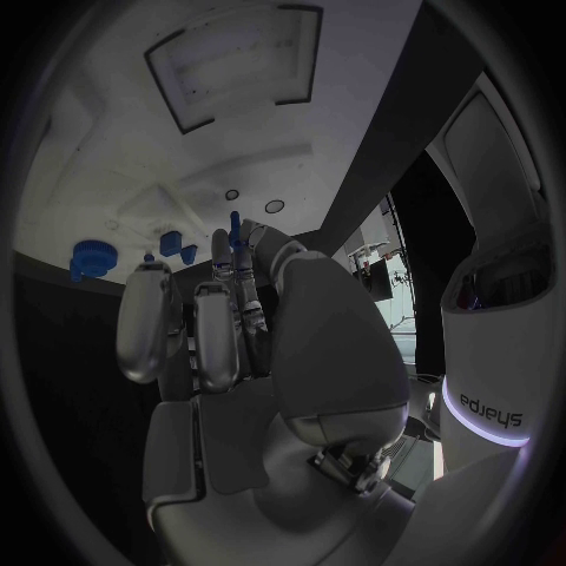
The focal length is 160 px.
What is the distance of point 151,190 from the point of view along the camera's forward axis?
0.311 feet

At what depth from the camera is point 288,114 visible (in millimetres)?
81

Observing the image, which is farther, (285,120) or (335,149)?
(335,149)

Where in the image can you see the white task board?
(106, 211)

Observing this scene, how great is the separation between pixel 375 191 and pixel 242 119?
0.690 feet

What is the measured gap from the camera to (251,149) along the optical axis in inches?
3.88

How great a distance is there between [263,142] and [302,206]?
0.105m

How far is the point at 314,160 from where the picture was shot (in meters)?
0.125

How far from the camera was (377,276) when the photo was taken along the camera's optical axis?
5.063 feet

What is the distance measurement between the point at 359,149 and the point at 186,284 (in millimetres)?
404

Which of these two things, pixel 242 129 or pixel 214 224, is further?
pixel 214 224

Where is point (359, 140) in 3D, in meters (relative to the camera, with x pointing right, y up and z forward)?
(0.072, 0.102, 0.111)

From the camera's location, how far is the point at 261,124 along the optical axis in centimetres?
8.3

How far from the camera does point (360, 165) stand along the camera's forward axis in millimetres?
143

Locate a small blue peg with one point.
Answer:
(234, 221)

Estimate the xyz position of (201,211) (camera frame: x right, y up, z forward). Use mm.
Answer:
(-76, 56, 140)

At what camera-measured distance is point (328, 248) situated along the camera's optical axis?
414 millimetres

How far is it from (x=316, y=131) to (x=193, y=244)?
0.572 ft

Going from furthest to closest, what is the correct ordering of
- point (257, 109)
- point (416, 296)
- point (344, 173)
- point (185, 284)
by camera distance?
point (416, 296)
point (185, 284)
point (344, 173)
point (257, 109)
